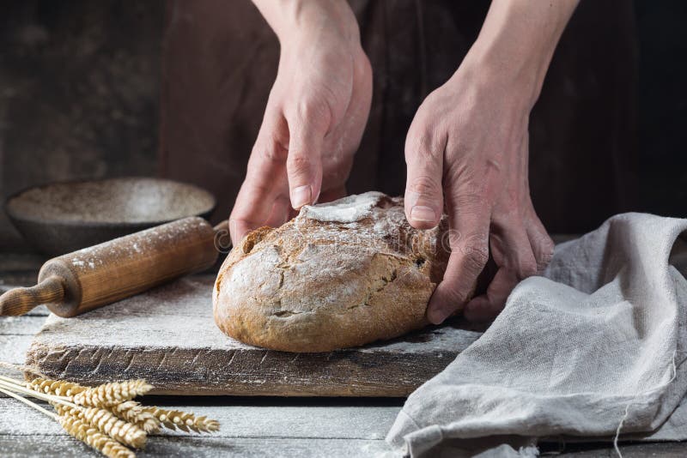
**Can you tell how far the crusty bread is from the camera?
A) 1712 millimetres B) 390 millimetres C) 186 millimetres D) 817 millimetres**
D) 817 millimetres

